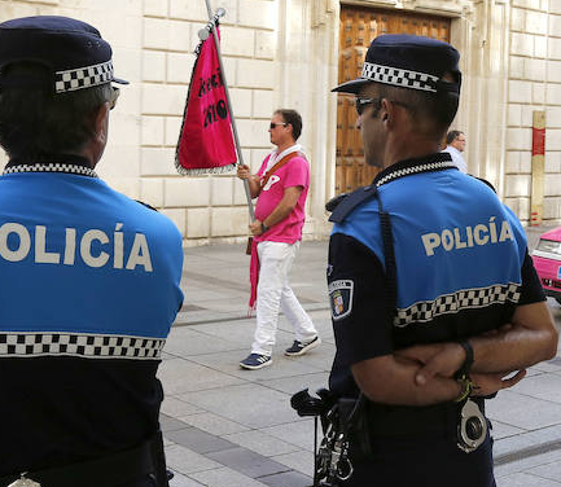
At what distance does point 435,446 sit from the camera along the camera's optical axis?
250 centimetres

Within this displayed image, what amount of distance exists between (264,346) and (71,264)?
6002mm

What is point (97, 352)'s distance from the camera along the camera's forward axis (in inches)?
80.6

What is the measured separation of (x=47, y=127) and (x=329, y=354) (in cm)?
680

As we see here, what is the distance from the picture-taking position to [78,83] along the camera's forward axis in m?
2.09

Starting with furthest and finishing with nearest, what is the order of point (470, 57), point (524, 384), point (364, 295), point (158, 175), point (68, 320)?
point (470, 57) > point (158, 175) > point (524, 384) > point (364, 295) > point (68, 320)

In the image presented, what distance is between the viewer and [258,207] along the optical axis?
8311 millimetres

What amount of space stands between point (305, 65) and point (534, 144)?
5.78 m

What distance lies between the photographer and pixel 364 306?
2428 millimetres

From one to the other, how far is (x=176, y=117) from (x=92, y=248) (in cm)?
1285

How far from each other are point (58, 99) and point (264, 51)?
1394 centimetres

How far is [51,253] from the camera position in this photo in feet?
6.64

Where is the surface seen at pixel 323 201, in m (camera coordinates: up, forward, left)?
(0.63, 16.26, -0.64)

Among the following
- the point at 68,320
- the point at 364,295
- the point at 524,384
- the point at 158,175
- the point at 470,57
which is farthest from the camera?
the point at 470,57

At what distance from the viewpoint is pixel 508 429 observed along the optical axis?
647cm

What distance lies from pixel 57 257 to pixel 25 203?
116mm

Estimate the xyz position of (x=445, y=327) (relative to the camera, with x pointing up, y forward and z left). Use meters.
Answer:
(-0.20, 2.56, -0.39)

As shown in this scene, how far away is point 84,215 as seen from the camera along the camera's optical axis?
207cm

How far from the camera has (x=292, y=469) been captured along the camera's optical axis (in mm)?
5609

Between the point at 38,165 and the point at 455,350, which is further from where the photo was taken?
the point at 455,350

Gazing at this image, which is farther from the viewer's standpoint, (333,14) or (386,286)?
(333,14)

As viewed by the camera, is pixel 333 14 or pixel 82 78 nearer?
pixel 82 78

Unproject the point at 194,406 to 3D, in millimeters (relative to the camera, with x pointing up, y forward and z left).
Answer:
(-1019, 6874, 536)
